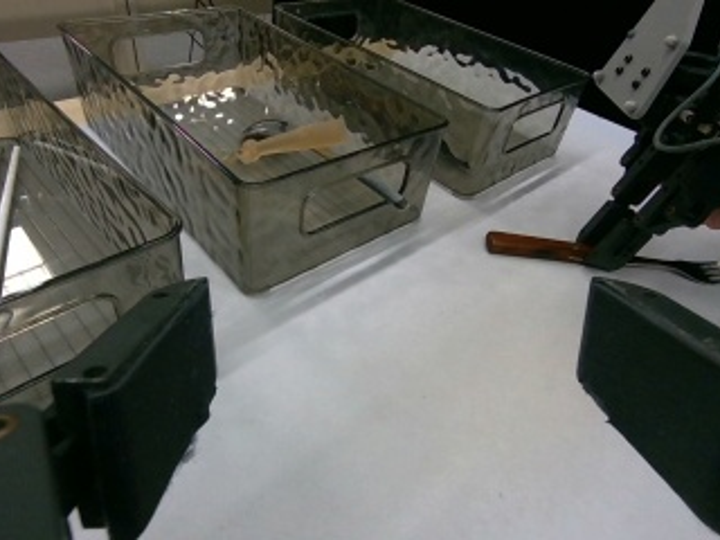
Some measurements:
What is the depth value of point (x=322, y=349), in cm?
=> 25.9cm
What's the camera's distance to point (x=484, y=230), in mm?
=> 360mm
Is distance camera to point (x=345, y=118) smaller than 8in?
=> no
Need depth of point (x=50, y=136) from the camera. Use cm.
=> 29.2cm
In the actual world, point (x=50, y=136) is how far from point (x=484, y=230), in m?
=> 0.293m
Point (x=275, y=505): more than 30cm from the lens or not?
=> no
